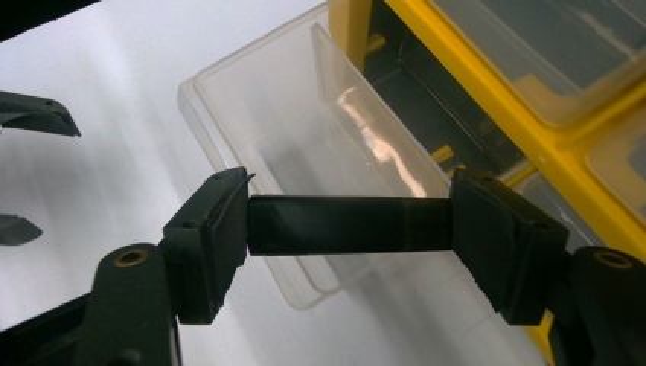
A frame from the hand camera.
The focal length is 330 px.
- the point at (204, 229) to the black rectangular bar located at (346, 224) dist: 3.9 cm.
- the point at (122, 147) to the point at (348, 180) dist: 17.7 cm.
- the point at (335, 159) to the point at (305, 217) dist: 16.1 cm.
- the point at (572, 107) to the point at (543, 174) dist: 2.6 cm.
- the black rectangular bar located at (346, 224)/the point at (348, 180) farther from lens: The point at (348, 180).
